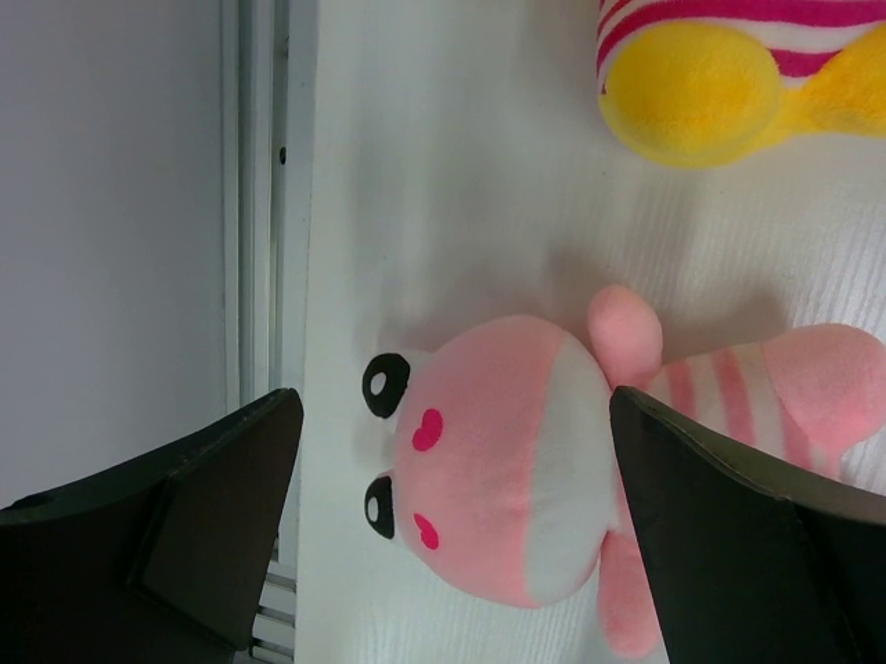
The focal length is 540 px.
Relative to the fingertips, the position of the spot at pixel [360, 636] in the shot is lower.
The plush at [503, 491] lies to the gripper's right.
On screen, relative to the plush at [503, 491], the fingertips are higher.
